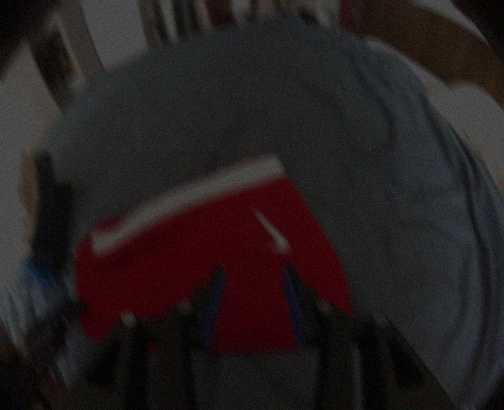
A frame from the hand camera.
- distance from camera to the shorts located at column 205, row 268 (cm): 17.0
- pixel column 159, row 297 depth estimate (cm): 15.7
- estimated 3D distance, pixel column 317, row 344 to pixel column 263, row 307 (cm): 10.0
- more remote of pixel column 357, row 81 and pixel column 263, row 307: pixel column 357, row 81
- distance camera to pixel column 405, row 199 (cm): 19.8
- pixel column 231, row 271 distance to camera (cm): 16.8
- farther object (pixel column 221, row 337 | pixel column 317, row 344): pixel column 221, row 337
